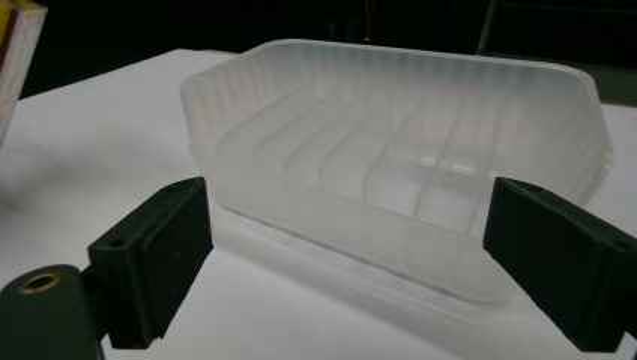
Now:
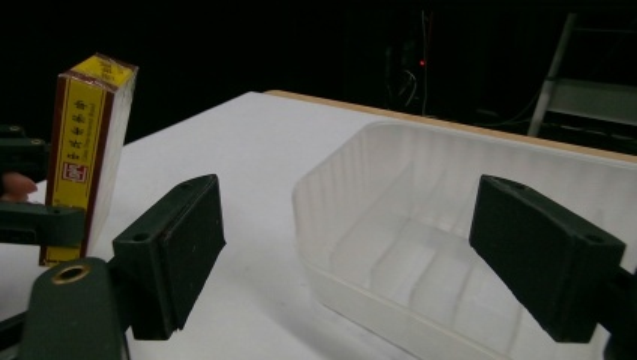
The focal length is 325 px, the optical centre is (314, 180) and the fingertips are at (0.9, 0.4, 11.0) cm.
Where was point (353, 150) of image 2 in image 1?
[252, 64]
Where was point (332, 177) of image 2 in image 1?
[228, 83]
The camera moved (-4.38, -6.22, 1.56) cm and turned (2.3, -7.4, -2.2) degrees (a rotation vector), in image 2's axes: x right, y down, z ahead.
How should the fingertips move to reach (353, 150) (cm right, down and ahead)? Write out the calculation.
Same point in image 1: (252, 64)
Lens distortion: small
Corrected for the turn = (252, 64) rotated by (-2.3, 7.4, 2.2) degrees = (299, 79)
Disparity in y = 79 - 150 = -71 px
Pixels from centre = 79 - 180 = -101 px
Depth = (focal length * move down - pixels from centre * move ahead) / disparity = (325 * (-6.22) - (-101) * 1.56) / (-71) = (-2021.5 - (-157.56)) / (-71) = -1863.94 / (-71) = 26.3 cm
Right of the camera = (x - centre x) * depth / focal length = (353 - 314) * 26.3 / 325 = 3.2 cm
Down from the camera = (y - centre y) * depth / focal length = (150 - 180) * 26.3 / 325 = -2.4 cm
From the fingertips = (right, down, depth) - fingertips = (3.2, -2.4, 26.3) - (0.9, 0.4, 11.0) = (2.3, -2.8, 15.3) cm
If I closed now, would that point be between the fingertips? no
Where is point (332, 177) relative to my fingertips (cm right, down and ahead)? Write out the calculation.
Same point in image 1: (228, 83)
Lens distortion: small
Corrected for the turn = (228, 83) rotated by (-2.3, 7.4, 2.2) degrees = (276, 97)
Disparity in y = 97 - 177 = -80 px
Pixels from centre = 97 - 180 = -83 px
Depth = (focal length * move down - pixels from centre * move ahead) / disparity = (325 * (-6.22) - (-83) * 1.56) / (-80) = (-2021.5 - (-129.48)) / (-80) = -1892.02 / (-80) = 23.7 cm
Right of the camera = (x - centre x) * depth / focal length = (332 - 314) * 23.7 / 325 = 1.3 cm
Down from the camera = (y - centre y) * depth / focal length = (177 - 180) * 23.7 / 325 = -0.2 cm
From the fingertips = (right, down, depth) - fingertips = (1.3, -0.2, 23.7) - (0.9, 0.4, 11.0) = (0.4, -0.6, 12.7) cm
If I closed now, would that point be between the fingertips? no
